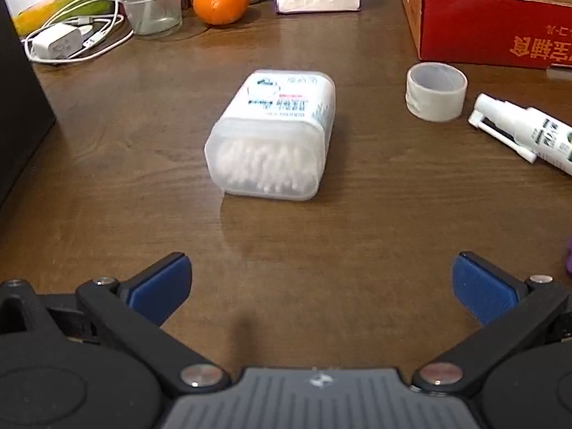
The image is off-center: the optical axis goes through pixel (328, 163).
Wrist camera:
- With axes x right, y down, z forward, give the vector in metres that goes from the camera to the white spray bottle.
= (0.136, -0.015, 0.244)
